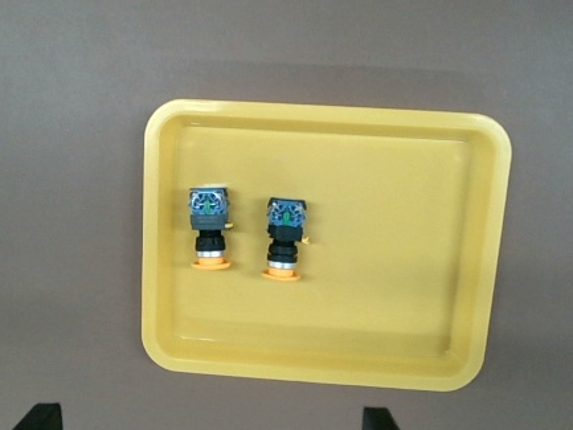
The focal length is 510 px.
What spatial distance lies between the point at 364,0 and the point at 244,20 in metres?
0.112

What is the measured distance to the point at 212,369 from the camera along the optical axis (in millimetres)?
504

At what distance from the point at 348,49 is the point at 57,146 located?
0.978 ft

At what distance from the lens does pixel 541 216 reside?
1.659 feet

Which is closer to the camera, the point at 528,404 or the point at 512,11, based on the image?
the point at 512,11

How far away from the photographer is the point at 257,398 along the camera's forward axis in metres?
0.531

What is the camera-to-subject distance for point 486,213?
19.17 inches

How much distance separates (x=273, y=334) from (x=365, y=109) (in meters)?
0.239

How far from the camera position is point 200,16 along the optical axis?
0.482m

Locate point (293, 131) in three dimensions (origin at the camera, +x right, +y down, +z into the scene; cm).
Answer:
(0.6, -8.0, 49.5)

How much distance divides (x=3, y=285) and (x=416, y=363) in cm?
43.5

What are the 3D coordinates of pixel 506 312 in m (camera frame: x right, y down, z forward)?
(0.217, 0.097, 0.518)

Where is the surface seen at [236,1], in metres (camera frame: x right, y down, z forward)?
(-0.047, -0.198, 0.480)

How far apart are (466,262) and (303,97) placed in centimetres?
22.4

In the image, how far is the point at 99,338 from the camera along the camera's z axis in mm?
524

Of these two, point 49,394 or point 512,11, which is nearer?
point 512,11

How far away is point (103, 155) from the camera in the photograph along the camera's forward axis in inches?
19.66

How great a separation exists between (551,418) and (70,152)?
0.557m

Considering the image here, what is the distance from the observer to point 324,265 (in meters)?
0.514

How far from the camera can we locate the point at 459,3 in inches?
18.91

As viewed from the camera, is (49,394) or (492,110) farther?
(49,394)
